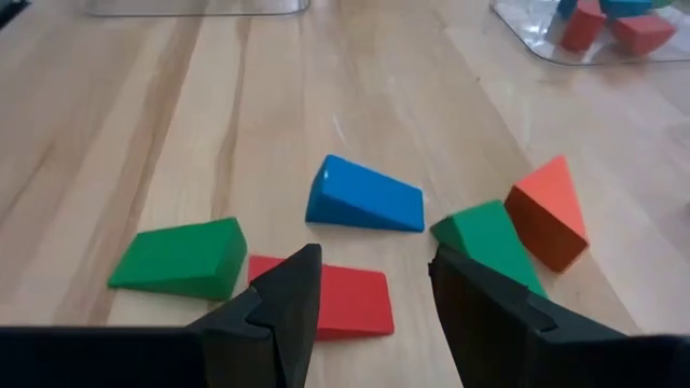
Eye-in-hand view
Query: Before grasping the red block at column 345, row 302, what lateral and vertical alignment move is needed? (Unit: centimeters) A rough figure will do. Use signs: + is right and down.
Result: (-1, 4)
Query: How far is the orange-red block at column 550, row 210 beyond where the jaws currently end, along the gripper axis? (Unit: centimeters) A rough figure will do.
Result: 5
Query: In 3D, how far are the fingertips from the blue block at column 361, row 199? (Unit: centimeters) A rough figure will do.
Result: 7
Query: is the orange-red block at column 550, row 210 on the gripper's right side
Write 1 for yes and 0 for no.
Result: 1
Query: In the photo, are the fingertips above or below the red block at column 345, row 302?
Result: above
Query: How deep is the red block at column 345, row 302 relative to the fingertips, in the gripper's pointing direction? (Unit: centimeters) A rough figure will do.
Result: 3
